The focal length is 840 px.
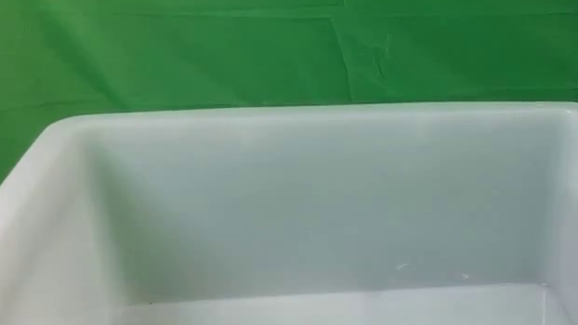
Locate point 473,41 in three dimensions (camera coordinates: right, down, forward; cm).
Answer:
(13.7, -9.1, 61.4)

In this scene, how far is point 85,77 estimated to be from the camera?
648mm

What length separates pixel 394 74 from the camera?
63.0cm

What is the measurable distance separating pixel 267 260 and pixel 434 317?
0.445ft

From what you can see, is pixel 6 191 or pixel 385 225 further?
pixel 385 225

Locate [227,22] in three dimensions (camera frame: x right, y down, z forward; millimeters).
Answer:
(-45, -103, 624)

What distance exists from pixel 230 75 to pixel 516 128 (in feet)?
0.711

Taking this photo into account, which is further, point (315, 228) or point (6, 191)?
point (315, 228)

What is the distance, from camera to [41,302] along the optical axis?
20.51 inches

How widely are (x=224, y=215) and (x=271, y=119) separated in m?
0.085

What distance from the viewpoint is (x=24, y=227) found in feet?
1.668

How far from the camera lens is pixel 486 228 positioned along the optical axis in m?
0.638

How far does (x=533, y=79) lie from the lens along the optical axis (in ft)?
2.044

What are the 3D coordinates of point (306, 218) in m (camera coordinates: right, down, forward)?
(0.013, 0.043, 0.642)

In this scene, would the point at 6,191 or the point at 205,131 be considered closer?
the point at 6,191

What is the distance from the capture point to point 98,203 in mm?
637

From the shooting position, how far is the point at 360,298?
65.7cm

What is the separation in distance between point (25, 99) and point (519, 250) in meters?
0.391

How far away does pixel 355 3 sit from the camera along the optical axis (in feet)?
2.001

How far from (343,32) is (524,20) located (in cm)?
13.5

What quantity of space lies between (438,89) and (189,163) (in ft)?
0.637
